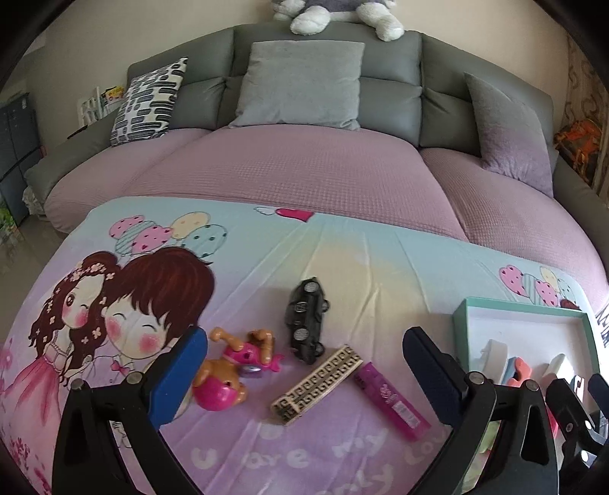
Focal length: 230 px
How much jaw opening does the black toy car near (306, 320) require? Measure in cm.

3.2 cm

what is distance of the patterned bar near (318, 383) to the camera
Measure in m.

0.160 m

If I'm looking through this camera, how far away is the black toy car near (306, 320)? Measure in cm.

17.9 cm

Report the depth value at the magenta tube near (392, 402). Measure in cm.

14.8 cm

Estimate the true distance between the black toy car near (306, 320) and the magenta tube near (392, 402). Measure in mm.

96 mm

